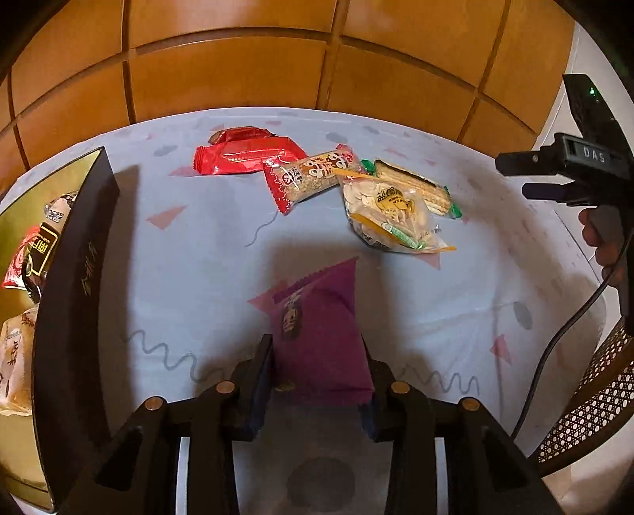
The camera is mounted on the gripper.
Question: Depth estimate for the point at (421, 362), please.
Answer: 12.5 centimeters

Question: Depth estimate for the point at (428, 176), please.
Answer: 28.1 centimeters

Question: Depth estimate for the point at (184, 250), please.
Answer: 14.5 centimeters

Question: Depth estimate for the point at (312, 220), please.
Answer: 17.9 centimeters

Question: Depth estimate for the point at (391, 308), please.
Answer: 14.4 centimeters

